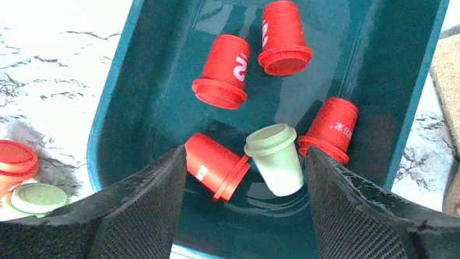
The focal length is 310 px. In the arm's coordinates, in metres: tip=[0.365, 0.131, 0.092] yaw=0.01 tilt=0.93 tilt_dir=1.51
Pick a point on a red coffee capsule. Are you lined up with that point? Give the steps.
Red coffee capsule: pixel (219, 88)
Spot straight below the gripper: (235, 151)
Offset right in the image ≈ -0.011 m
Offset up in the image ≈ 0.039 m
Image right, in the arm's axes = (cos(yaw), sin(yaw)) = (cos(0.01), sin(0.01)) = (1.000, 0.010)
Image up, in the arm's axes = (-sin(yaw), cos(yaw)) = (-0.010, 1.000)
Move = offset right * image right + offset up * image up = -0.011 * (1.000, 0.010) + 0.039 * (-0.010, 1.000) = (-0.011, 0.039) m
New position = tip + move = (0.365, 0.131) + (-0.011, 0.039) = (0.354, 0.170) m
Length of the move = sqrt((-0.011)^2 + 0.039^2) = 0.041 m
Lined up (within 0.02 m)? 0.041 >= 0.02, so no
